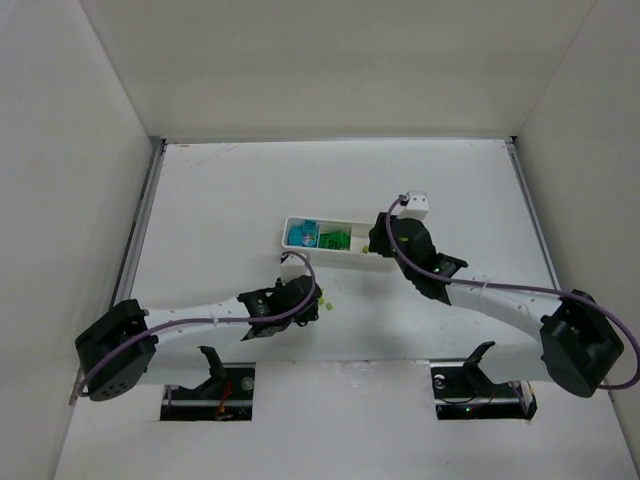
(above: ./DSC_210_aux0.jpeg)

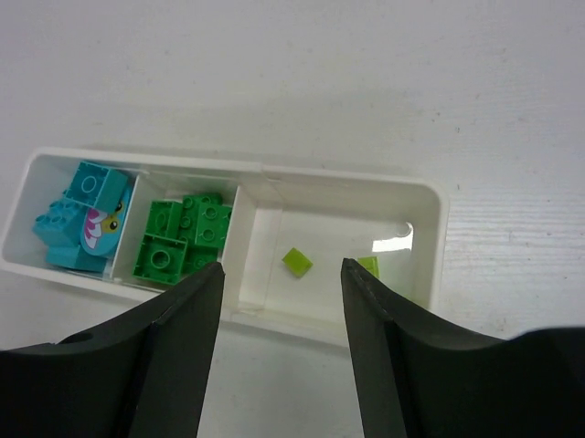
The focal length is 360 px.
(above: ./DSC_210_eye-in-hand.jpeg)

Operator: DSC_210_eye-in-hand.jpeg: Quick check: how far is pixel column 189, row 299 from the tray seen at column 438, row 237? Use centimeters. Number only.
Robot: 14.1
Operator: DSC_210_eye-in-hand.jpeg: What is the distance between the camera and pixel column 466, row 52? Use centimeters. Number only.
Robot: 27.7
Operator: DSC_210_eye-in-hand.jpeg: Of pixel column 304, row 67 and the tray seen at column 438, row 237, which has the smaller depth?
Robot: tray seen at column 438, row 237
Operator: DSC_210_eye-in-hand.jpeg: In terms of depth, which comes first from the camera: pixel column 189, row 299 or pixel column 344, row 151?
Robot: pixel column 189, row 299
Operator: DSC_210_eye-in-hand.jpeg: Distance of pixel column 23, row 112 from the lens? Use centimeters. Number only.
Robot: 38.8
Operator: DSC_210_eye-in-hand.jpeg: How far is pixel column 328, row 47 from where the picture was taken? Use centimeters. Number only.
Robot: 30.9
